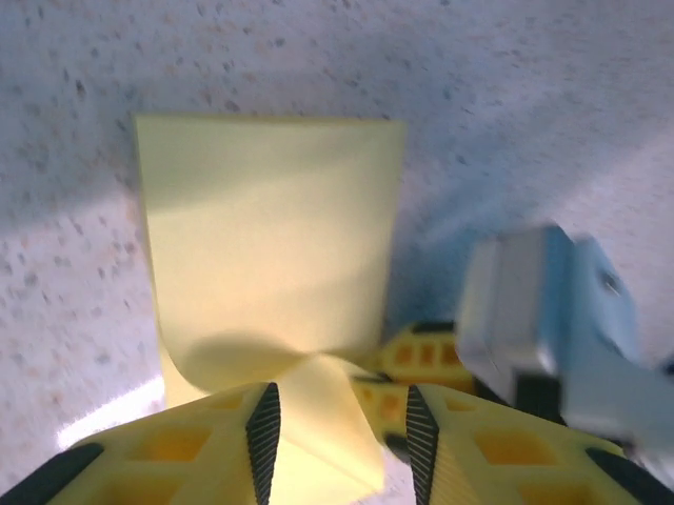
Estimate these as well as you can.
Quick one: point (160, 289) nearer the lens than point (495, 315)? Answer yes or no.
No.

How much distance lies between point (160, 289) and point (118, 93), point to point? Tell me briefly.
About 65mm.

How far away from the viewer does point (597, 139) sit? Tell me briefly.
Roughly 250mm.

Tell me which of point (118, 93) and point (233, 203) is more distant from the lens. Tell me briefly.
Point (233, 203) lies farther out.

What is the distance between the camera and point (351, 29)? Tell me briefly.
Roughly 154mm from the viewpoint.

